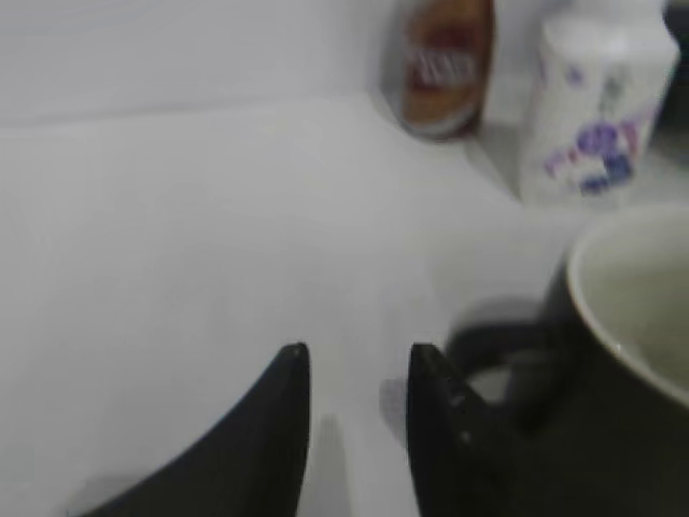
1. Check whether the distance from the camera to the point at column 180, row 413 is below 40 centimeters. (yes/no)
yes
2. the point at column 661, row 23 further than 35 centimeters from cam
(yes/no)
no
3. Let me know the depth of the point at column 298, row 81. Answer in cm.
40.6 centimeters
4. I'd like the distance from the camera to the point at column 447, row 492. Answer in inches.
3.1 inches
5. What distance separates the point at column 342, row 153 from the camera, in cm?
35.2 centimeters
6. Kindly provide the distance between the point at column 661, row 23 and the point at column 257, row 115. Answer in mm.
258 millimeters
